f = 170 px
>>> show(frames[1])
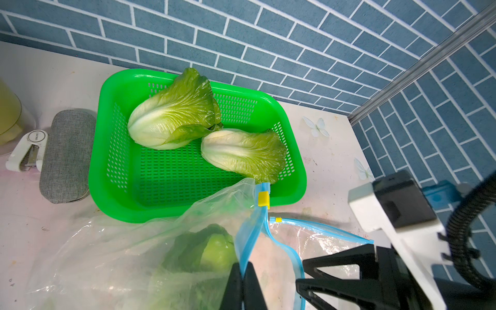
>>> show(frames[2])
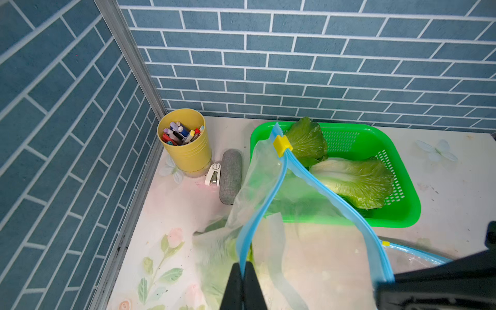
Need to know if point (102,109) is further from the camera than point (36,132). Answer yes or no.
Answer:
yes
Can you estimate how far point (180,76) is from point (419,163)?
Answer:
0.796 m
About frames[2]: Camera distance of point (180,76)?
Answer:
0.548 m
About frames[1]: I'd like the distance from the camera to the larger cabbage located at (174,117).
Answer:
0.307 m
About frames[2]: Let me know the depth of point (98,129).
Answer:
0.425 m
